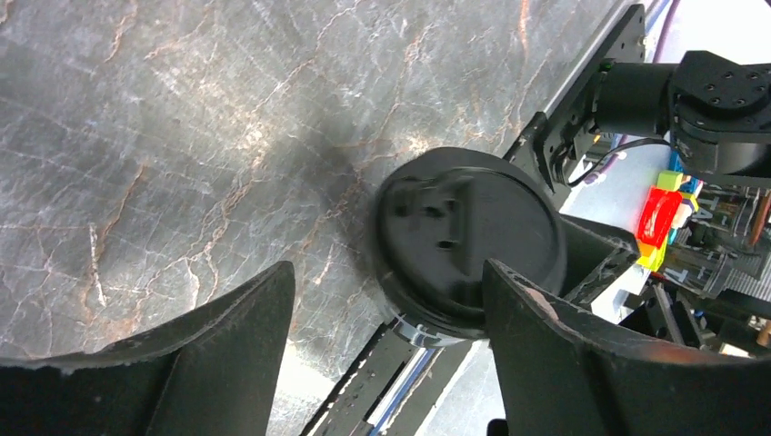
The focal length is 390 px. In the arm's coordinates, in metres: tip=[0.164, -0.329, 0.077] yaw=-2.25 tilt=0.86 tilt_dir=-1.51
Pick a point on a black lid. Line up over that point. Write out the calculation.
Black lid: at (464, 213)
Where the gripper would land: (297, 221)
Error right in the image ~ 0.044 m
Error up in the image ~ 0.012 m
Image right, in the arm's axes = (cos(yaw), sin(yaw)) = (cos(-2.25), sin(-2.25)) = (-0.628, -0.778)
Image up, in the arm's axes = (-sin(yaw), cos(yaw)) = (0.778, -0.628)
Move = error right * image right + error up * image up = 0.044 * (-0.628, -0.778) + 0.012 * (0.778, -0.628) = (-0.018, -0.042) m
New position = tip + move = (0.164, -0.329) + (-0.018, -0.042) = (0.146, -0.371) m
Distance to move = sqrt((-0.018)**2 + (-0.042)**2) = 0.046 m
Lined up before the move (within 0.02 m)? 0.046 >= 0.02, so no
